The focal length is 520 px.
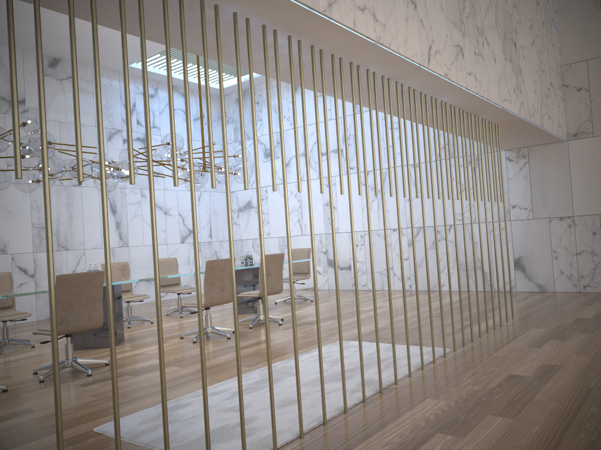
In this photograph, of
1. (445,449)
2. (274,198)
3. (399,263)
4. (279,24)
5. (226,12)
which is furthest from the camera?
(274,198)

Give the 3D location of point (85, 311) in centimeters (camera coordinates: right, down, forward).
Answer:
(-210, 85, 510)

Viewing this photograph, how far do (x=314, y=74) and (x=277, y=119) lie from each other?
910 centimetres

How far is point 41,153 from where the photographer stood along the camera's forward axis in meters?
1.98

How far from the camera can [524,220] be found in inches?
356

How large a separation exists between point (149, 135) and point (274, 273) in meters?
5.11

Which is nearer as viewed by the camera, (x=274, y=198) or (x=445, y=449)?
(x=445, y=449)

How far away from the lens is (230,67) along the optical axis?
1161cm

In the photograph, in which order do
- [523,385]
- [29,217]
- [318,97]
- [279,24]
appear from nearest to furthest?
[279,24] → [523,385] → [29,217] → [318,97]

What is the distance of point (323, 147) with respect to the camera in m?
11.6

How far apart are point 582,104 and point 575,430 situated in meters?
7.03

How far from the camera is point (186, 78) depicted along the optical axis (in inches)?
101

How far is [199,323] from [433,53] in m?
3.09

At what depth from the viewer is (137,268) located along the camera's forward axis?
11207 mm

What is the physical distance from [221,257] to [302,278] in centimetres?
405

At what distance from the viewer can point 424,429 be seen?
122 inches

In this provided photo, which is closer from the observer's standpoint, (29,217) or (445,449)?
(445,449)

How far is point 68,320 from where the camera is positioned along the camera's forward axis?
16.3 feet

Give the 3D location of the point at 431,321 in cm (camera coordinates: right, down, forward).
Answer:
(116, 85, 460)

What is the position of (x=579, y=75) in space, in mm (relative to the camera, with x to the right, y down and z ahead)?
(4533, -2436, 8455)

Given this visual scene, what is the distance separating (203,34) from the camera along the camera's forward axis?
8.78ft

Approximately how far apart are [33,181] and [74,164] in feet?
2.92

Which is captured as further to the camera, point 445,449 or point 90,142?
point 90,142
